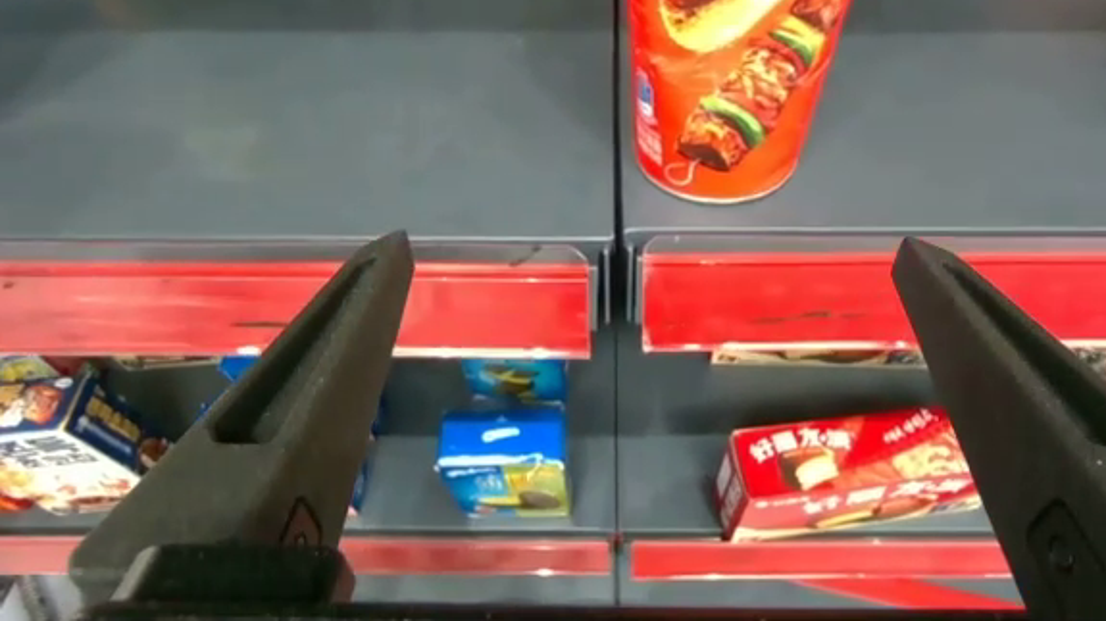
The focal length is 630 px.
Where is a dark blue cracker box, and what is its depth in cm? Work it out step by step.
Location: (502, 447)
Edges: (437, 466), (564, 460)
Size in pixels = √((564 − 437)² + (466 − 460)²) = 127 px
Real size ≈ 9.7 cm
Distance from the camera = focal length × real size ÷ size in pixels = 630 × 9.7 ÷ 127 = 48.1 cm
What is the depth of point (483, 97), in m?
0.290
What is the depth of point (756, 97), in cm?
21.1
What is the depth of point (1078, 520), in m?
0.076
